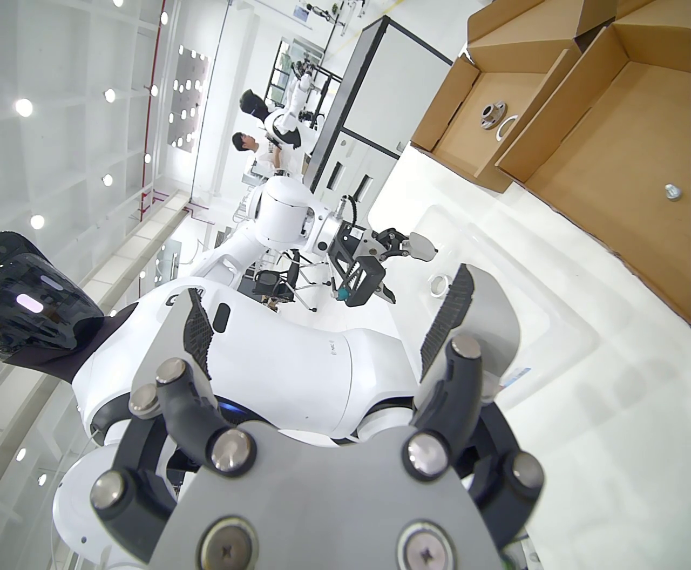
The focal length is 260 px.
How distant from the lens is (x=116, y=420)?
35.4 cm

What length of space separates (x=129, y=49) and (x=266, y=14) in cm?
237.1

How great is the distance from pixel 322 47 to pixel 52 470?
831.4cm

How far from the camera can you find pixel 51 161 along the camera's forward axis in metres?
3.471

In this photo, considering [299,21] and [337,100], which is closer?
[337,100]

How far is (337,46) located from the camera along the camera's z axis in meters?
4.323

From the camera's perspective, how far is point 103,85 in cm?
383.9

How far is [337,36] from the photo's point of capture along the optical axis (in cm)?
427.0

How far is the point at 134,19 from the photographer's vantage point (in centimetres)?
375.4

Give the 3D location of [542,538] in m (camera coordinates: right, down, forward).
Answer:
(0.235, 0.288, 0.248)

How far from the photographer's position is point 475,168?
0.511 metres

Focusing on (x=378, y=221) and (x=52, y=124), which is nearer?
(x=378, y=221)

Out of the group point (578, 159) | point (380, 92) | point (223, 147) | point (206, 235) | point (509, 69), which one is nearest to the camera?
point (578, 159)

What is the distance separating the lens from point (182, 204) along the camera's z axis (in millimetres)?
5927

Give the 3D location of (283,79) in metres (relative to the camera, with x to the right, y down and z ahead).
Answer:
(-0.903, -3.758, 4.801)

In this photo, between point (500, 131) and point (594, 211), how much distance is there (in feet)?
0.839

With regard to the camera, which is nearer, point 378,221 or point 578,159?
point 578,159

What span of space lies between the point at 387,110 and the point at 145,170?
6.387m

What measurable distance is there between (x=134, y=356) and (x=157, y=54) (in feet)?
21.520

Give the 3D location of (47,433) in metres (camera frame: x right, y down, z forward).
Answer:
(-4.156, 2.308, 3.520)

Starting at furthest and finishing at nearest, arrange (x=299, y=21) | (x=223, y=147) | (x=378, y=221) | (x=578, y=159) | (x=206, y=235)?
(x=206, y=235), (x=223, y=147), (x=299, y=21), (x=378, y=221), (x=578, y=159)

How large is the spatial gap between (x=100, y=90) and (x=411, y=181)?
18.368ft

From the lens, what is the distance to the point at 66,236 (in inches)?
163.67
